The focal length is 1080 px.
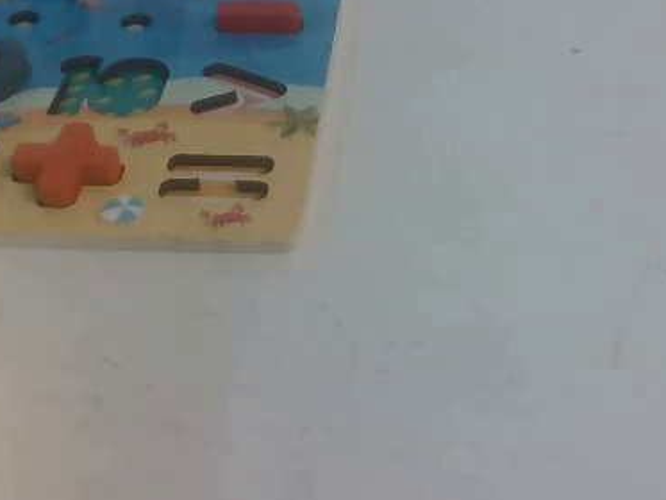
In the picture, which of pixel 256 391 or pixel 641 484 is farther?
pixel 256 391

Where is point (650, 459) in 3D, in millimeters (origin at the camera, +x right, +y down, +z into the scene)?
(78, 52, 266)

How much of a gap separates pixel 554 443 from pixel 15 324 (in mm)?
156

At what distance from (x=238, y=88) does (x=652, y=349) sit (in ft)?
0.586

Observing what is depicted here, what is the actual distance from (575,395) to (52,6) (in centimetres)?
27.3

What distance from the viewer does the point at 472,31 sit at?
1.374ft

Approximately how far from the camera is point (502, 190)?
0.346m

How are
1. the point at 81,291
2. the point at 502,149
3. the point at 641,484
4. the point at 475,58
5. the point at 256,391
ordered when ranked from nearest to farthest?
1. the point at 641,484
2. the point at 256,391
3. the point at 81,291
4. the point at 502,149
5. the point at 475,58

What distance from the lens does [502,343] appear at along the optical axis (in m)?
0.297

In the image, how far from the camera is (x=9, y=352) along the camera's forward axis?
0.306m

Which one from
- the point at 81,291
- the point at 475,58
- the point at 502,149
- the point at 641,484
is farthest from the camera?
the point at 475,58

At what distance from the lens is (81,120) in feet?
1.253

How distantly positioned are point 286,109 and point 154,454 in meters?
0.149

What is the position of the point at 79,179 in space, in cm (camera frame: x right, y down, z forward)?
(-8.2, -2.3, 35.2)

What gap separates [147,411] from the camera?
28.7 centimetres

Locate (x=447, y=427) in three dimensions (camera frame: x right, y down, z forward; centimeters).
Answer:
(2.9, 4.6, 27.7)

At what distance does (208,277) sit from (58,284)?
45 millimetres

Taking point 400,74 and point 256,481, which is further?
point 400,74

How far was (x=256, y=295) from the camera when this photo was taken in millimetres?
317

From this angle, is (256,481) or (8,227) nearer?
(256,481)

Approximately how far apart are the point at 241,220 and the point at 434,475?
0.365ft

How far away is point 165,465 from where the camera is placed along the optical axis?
0.273m

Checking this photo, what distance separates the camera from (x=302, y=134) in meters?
0.370
